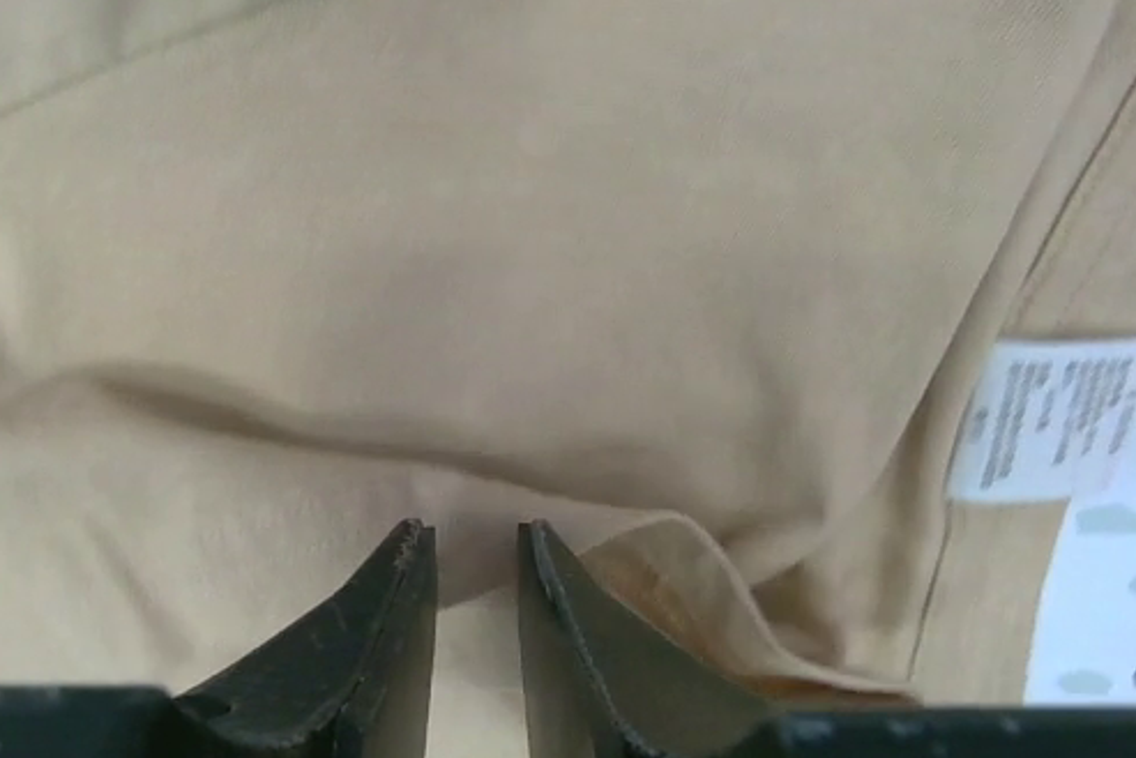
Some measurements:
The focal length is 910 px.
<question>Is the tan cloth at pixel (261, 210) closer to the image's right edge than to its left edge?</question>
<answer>No</answer>
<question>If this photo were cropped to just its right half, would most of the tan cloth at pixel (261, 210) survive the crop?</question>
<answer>No</answer>
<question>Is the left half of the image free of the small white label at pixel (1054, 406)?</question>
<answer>Yes</answer>
